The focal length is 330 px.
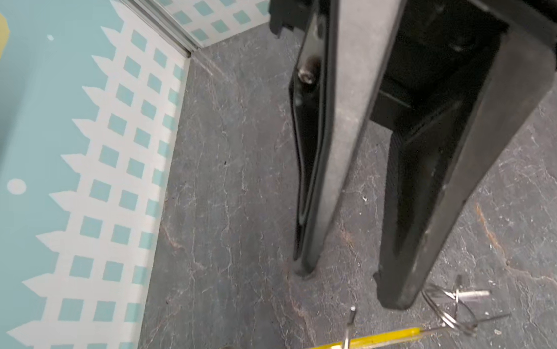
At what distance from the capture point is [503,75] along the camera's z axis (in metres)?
0.085

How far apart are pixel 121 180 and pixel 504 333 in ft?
2.103

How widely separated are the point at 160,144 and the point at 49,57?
0.697 feet

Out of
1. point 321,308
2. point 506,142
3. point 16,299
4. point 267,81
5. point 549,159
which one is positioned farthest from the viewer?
point 267,81

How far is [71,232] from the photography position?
1.916ft

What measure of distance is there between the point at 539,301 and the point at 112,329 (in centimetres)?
63.0

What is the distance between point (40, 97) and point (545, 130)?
70.5 cm

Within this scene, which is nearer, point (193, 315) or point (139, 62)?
point (193, 315)

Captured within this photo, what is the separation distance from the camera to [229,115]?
2.162 ft

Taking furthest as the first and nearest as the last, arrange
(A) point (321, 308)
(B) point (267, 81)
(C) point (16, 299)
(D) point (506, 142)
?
1. (B) point (267, 81)
2. (C) point (16, 299)
3. (A) point (321, 308)
4. (D) point (506, 142)

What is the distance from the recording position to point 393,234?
4.24 inches

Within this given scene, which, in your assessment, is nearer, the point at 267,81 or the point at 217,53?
the point at 267,81

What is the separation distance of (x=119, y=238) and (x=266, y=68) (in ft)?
1.267

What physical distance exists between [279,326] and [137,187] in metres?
0.391

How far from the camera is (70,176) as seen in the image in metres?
0.598

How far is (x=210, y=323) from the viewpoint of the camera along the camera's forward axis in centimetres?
51.5

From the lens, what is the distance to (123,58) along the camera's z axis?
0.712 m

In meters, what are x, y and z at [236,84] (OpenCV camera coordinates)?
(-0.072, -0.160, 0.681)

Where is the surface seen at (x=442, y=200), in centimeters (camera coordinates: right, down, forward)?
(4.6, 0.7, 8.6)

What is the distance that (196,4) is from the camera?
75.1 centimetres

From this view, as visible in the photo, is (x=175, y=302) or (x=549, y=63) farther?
(x=175, y=302)

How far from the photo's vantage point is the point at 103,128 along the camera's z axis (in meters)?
0.656

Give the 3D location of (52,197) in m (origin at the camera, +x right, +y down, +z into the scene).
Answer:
(-0.331, 0.036, 0.572)
